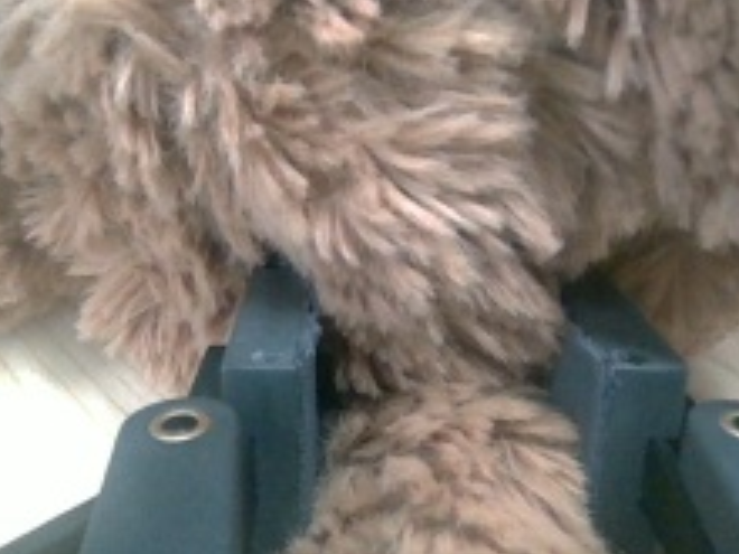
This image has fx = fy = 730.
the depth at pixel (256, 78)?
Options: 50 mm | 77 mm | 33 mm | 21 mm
77 mm

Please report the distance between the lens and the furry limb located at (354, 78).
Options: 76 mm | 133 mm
76 mm

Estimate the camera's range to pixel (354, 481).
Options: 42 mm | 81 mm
81 mm

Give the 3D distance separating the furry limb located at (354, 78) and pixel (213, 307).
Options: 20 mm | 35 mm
35 mm

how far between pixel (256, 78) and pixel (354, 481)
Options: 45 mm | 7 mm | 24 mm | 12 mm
45 mm

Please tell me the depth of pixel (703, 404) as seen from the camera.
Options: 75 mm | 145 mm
75 mm

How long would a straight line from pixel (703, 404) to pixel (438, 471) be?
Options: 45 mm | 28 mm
28 mm

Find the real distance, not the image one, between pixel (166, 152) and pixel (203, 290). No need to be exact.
18 mm.

